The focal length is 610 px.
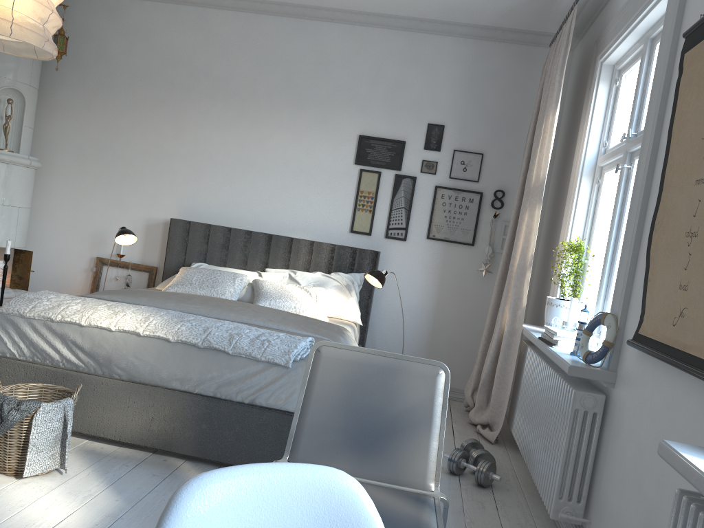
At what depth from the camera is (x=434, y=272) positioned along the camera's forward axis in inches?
186

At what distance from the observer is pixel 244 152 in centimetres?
488

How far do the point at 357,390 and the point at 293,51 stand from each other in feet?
12.2

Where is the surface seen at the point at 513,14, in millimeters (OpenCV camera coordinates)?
(1120, -1809, 4234)

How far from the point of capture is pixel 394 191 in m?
4.73

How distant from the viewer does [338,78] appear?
188 inches

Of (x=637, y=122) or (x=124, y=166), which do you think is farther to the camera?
(x=124, y=166)

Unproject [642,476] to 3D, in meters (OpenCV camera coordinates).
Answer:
(0.96, 0.66, 2.01)

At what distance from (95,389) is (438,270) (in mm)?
2743

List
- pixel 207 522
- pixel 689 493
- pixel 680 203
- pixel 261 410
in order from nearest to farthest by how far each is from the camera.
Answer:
pixel 207 522 → pixel 689 493 → pixel 680 203 → pixel 261 410

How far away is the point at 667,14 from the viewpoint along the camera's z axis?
2.46 meters

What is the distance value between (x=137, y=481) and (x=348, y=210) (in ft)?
9.22

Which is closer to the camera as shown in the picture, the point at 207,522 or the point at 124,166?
the point at 207,522

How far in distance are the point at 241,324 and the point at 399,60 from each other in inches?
106

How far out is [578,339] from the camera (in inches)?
107

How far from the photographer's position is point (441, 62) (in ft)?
15.3

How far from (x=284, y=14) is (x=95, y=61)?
5.32 ft

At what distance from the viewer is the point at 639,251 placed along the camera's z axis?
240 centimetres

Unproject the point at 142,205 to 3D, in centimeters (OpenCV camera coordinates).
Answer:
(-172, -58, 501)

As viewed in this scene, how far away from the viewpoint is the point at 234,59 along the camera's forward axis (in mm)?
4866

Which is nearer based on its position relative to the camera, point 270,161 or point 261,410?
point 261,410

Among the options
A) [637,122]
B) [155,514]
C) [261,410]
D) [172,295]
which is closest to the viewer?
[155,514]

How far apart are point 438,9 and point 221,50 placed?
5.73ft
